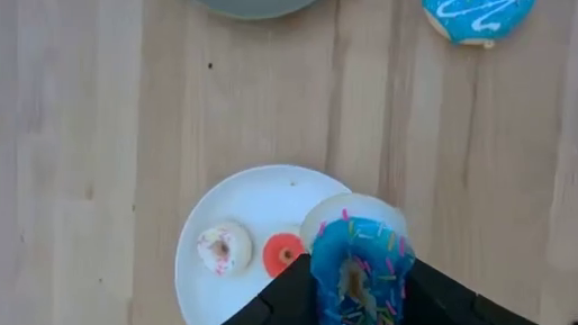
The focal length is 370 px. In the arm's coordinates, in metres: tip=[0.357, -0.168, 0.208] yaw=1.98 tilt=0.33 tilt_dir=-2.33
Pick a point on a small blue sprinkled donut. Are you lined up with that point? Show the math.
Small blue sprinkled donut: at (357, 295)
Going straight down, the gripper lands at: (350, 260)
Gap right in the picture ≈ 0.003 m
Gap up in the picture ≈ -0.003 m
Picture right, in the arm's axes = (cos(yaw), sin(yaw)) = (cos(1.98), sin(1.98)) = (-0.398, 0.917)
Picture up, in the arm's axes = (-sin(yaw), cos(yaw)) = (-0.917, -0.398)
Move = gap right × picture right + gap up × picture up = 0.003 × (-0.398, 0.917) + (-0.003) × (-0.917, -0.398) = (0.002, 0.004) m
Goal = tip + move = (0.357, -0.168) + (0.002, 0.004) = (0.359, -0.164) m
Length of the move = √(0.002² + 0.004²) = 0.004 m
Lined up (within 0.02 m)? 0.004 < 0.02, so yes
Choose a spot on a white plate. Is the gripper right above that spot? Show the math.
White plate: at (224, 205)
Going straight down, the gripper lands at: (350, 260)
Gap right in the picture ≈ -0.122 m
Gap up in the picture ≈ 0.003 m
Picture right, in the arm's axes = (cos(yaw), sin(yaw)) = (cos(1.98), sin(1.98)) = (-0.398, 0.917)
Picture up, in the arm's axes = (-sin(yaw), cos(yaw)) = (-0.917, -0.398)
Move = gap right × picture right + gap up × picture up = -0.122 × (-0.398, 0.917) + 0.003 × (-0.917, -0.398) = (0.046, -0.113) m
Goal = tip + move = (0.357, -0.168) + (0.046, -0.113) = (0.403, -0.281) m
Length of the move = √(0.046² + (-0.113)²) = 0.122 m
Lined up (within 0.02 m)? 0.122 ≥ 0.02, so no
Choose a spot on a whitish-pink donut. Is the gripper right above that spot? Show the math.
Whitish-pink donut: at (224, 249)
Going straight down, the gripper lands at: (350, 260)
Gap right in the picture ≈ -0.121 m
Gap up in the picture ≈ -0.036 m (measured parallel to the ground, though from here the point appears above the landing spot)
Picture right, in the arm's axes = (cos(yaw), sin(yaw)) = (cos(1.98), sin(1.98)) = (-0.398, 0.917)
Picture up, in the arm's axes = (-sin(yaw), cos(yaw)) = (-0.917, -0.398)
Move = gap right × picture right + gap up × picture up = -0.121 × (-0.398, 0.917) + (-0.036) × (-0.917, -0.398) = (0.081, -0.097) m
Goal = tip + move = (0.357, -0.168) + (0.081, -0.097) = (0.438, -0.265) m
Length of the move = √(0.081² + (-0.097)²) = 0.126 m
Lined up (within 0.02 m)? 0.126 ≥ 0.02, so no
